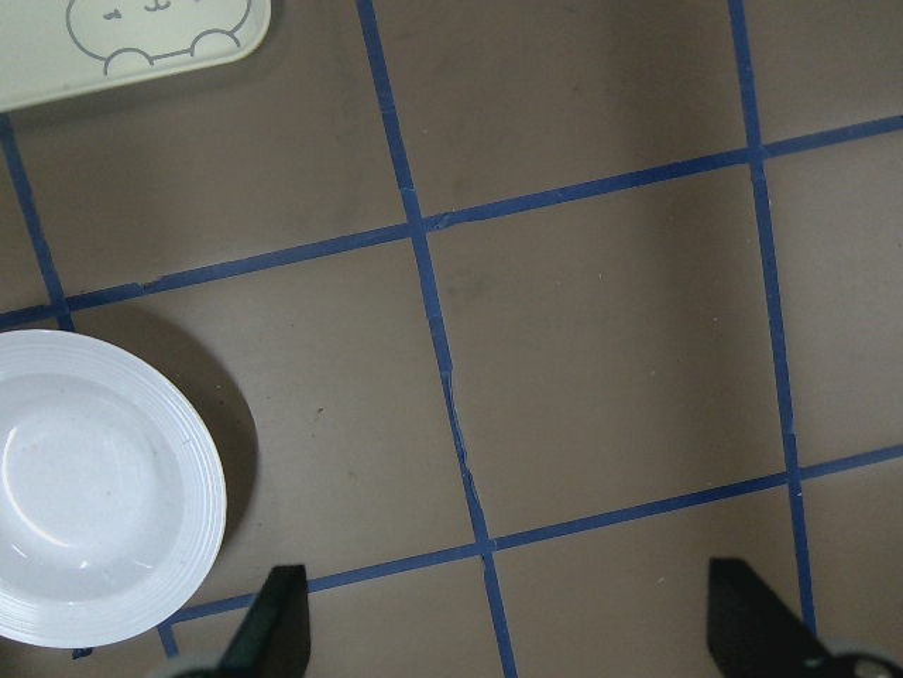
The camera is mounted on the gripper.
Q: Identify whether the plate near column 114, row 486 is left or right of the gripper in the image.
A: Left.
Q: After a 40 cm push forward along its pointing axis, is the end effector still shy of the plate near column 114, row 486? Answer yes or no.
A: No.
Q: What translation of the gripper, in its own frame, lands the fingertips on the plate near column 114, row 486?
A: 25.0 cm to the left, 7.8 cm down, 29.0 cm forward.
